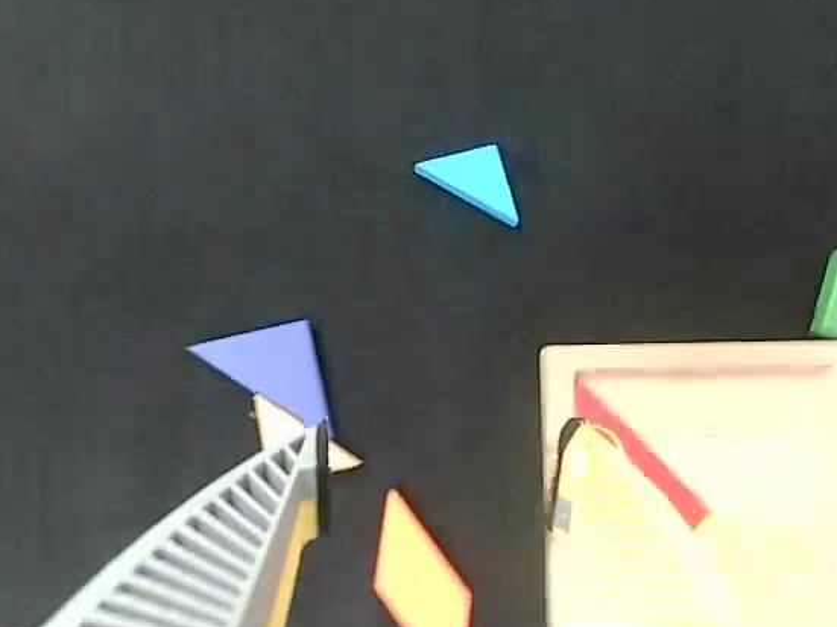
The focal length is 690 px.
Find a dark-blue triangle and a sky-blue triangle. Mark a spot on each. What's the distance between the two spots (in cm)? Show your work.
Dark-blue triangle: at (272, 365), depth: about 26.5 cm
Sky-blue triangle: at (471, 184), depth: about 28.1 cm
Offset across the image: about 10.7 cm
Depth offset = 28.1 - 26.5 = 1.6 cm
Straight-line distance = sqrt(offset across the image^2 + depth offset^2) = sqrt(10.7^2 + 1.6^2) = 10.8 cm
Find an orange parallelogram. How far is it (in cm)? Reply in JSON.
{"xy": [423, 586], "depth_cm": 25.4}
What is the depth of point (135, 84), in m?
0.290
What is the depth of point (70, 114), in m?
0.289
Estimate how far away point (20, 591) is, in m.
0.264
